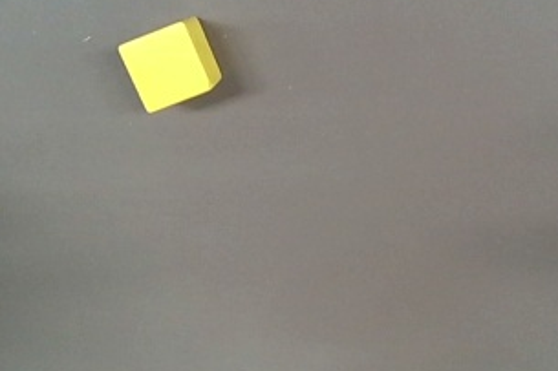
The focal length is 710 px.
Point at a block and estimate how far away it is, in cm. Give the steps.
Pixel: (172, 66)
Edges: (157, 31), (185, 99)
Size in the image = √((185 − 157)² + (99 − 31)²) = 74 px
Real size ≈ 4.8 cm
Distance from the camera = focal length × real size ÷ size in the image = 710 × 4.8 ÷ 74 = 46.1 cm
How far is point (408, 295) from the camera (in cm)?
57.8
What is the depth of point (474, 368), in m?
0.60
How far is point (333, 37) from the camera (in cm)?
51.6
